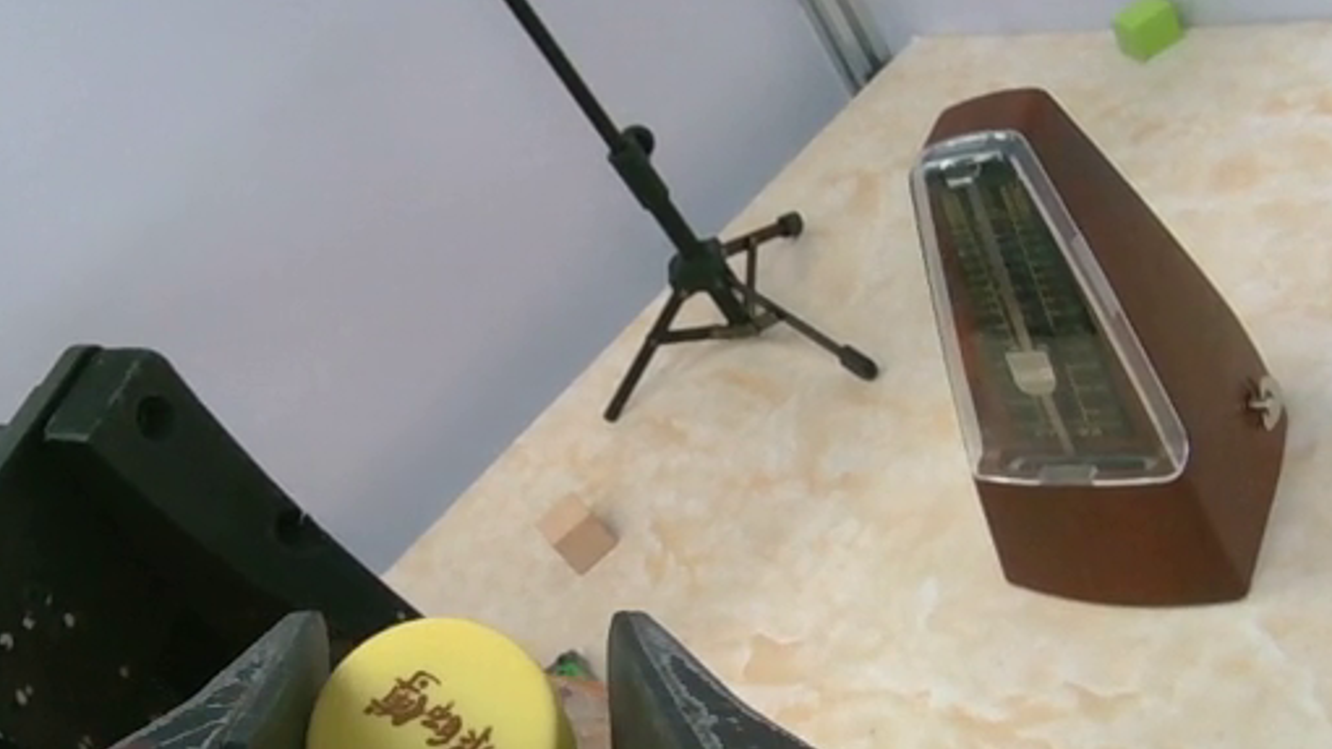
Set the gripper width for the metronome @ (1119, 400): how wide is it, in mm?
109 millimetres
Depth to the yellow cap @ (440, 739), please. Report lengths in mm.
123 millimetres
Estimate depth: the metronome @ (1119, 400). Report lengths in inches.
16 inches
